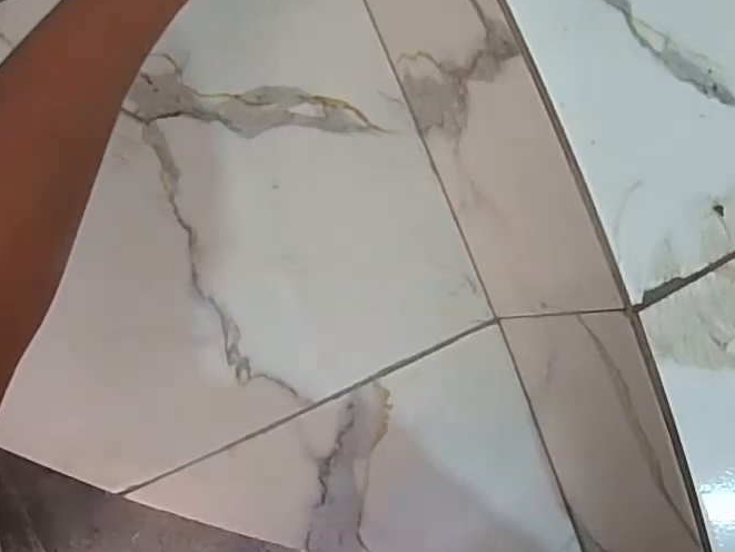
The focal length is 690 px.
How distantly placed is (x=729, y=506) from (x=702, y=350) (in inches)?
3.26

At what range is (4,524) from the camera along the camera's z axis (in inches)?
20.93

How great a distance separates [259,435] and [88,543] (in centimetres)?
23.6

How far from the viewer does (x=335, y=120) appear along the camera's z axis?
1.574 ft

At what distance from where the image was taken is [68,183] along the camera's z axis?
25.8 centimetres

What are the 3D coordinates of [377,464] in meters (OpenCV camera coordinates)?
(0.006, 0.131, 0.466)

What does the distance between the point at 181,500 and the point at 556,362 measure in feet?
0.88

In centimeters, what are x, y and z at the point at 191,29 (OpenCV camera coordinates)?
(-13.0, -17.9, 46.6)

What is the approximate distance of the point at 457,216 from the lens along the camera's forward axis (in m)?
0.48

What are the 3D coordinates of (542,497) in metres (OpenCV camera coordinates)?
(0.128, 0.165, 0.479)

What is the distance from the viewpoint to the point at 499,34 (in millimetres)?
315

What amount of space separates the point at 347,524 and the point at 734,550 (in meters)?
0.26

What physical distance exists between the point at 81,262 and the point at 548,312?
1.017 ft

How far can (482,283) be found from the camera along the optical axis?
48.3 cm

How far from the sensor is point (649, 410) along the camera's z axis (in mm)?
311

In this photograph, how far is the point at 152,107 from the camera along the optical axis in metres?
0.46

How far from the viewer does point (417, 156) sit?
1.590 ft
